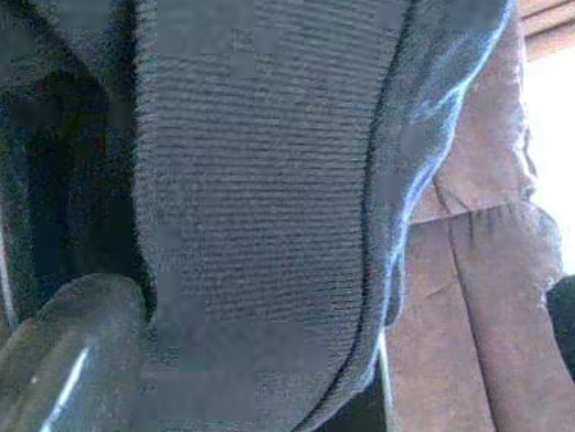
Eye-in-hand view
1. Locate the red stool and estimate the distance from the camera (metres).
No red stool visible.
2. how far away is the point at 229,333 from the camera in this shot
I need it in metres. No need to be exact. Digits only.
0.10
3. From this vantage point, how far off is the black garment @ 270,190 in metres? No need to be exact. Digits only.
0.10
